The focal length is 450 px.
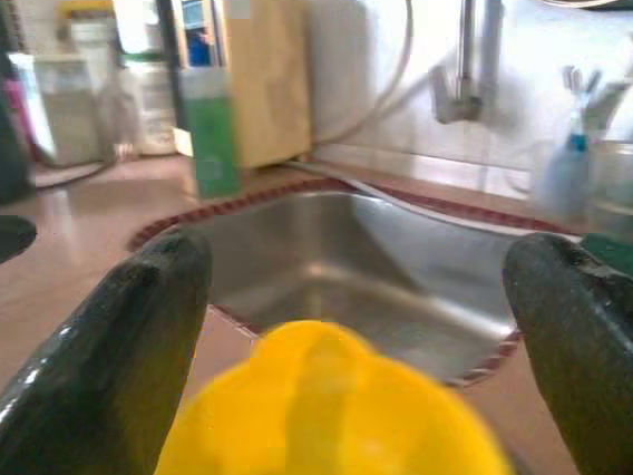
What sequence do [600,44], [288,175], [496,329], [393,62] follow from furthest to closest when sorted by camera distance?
[288,175] > [393,62] > [496,329] > [600,44]

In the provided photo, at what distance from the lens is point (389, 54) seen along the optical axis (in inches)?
25.00

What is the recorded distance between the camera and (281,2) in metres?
0.65

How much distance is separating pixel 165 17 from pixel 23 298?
20.69 inches

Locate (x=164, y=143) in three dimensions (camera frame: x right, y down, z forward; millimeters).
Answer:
(-298, -186, 879)

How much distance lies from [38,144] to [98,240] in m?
0.48

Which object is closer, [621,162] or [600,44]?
[621,162]

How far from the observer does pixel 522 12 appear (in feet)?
1.62

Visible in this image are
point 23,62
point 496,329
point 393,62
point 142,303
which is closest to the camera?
point 142,303

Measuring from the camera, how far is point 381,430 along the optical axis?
0.18 m

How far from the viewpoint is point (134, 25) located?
0.81 metres

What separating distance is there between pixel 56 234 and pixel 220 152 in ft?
0.71

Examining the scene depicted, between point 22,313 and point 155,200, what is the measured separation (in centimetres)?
28.9

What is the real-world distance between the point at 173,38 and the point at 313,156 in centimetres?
29.8

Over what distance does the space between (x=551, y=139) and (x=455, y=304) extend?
8.90 inches

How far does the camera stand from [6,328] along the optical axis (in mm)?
336

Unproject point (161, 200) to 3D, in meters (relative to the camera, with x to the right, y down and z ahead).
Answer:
(-0.214, -0.052, 0.620)

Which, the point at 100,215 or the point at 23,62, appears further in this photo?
the point at 23,62

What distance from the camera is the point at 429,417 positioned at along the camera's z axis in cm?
16.8

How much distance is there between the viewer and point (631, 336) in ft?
0.20

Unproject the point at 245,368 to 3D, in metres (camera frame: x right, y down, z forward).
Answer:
(-0.028, 0.053, 0.182)

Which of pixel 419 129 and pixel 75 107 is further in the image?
pixel 75 107

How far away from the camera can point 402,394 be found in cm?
17.8
